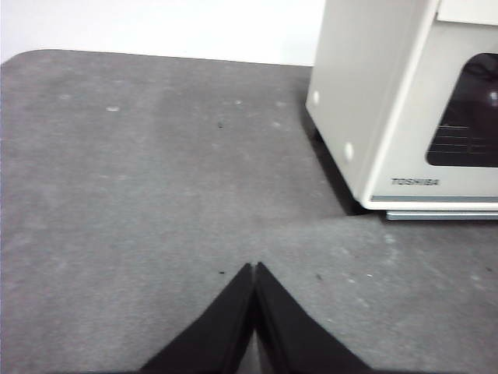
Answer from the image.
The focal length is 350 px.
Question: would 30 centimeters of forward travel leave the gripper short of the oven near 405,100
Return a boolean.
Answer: false

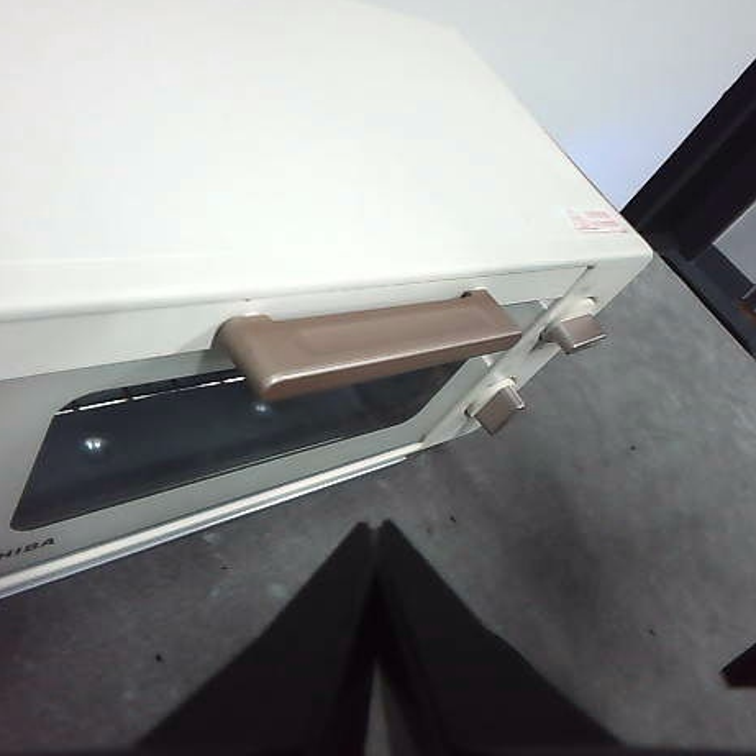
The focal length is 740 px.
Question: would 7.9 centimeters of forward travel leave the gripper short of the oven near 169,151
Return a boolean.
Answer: true

